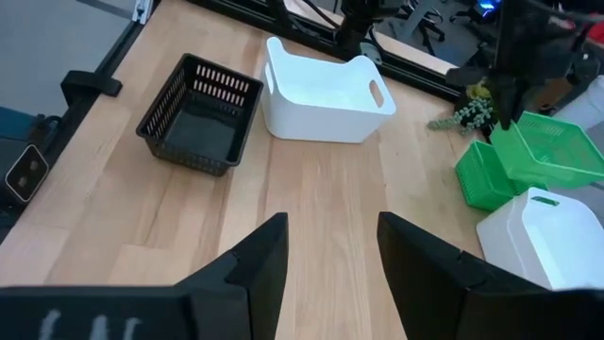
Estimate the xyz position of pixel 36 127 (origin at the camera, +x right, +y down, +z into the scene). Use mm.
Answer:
(-261, -42, 294)

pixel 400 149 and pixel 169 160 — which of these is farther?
pixel 400 149

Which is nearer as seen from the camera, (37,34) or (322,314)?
(322,314)

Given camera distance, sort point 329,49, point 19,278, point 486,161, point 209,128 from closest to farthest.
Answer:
point 19,278
point 209,128
point 486,161
point 329,49

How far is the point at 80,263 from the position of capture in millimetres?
279

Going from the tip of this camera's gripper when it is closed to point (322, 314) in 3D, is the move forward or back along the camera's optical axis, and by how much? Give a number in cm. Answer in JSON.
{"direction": "forward", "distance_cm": 22.7}

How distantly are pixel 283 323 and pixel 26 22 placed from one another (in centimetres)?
159.9

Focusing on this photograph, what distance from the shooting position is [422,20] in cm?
306.1

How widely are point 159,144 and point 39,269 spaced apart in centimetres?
15.2

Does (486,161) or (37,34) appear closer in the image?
(486,161)

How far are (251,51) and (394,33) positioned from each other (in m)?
2.692

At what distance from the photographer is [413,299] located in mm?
79

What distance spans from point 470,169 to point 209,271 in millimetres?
571

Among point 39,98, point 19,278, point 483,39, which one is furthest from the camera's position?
point 483,39

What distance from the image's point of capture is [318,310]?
337mm

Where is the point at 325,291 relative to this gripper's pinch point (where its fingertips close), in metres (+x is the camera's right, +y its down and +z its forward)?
(0.013, 0.119, 0.243)

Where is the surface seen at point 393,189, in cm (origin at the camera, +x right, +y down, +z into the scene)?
(14.0, 2.8, 48.7)

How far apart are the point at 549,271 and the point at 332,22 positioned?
595mm

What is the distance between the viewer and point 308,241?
14.95 inches

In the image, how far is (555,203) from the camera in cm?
46.8

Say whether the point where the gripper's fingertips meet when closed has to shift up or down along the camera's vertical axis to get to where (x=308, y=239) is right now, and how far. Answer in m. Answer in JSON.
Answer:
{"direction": "down", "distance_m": 0.066}

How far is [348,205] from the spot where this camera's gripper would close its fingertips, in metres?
0.331

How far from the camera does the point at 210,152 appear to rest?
39.8cm

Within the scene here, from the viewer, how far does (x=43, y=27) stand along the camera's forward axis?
1.201m

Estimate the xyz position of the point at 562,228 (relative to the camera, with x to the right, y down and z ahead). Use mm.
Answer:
(410, 90, 482)

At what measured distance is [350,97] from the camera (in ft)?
1.800

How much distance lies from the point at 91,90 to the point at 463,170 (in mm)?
593
